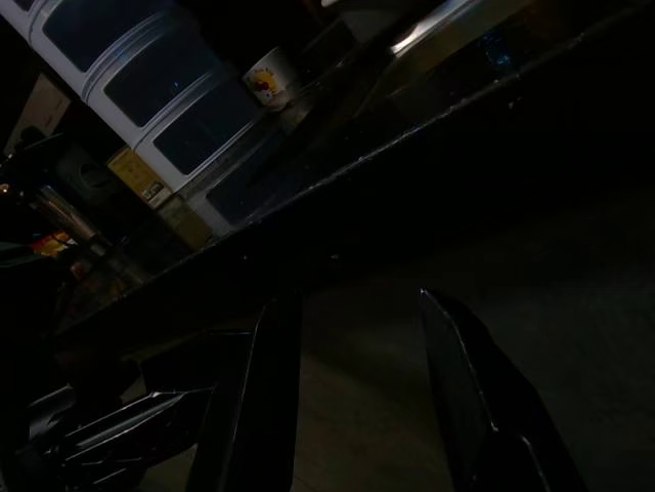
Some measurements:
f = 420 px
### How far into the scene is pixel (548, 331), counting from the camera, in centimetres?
About 20.6 centimetres.

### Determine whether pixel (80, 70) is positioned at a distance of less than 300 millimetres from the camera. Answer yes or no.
No.

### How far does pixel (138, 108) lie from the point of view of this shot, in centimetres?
About 65.5 centimetres.

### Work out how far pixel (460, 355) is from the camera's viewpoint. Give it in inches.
About 3.1 inches.

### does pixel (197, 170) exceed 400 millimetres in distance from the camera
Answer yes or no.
Yes.

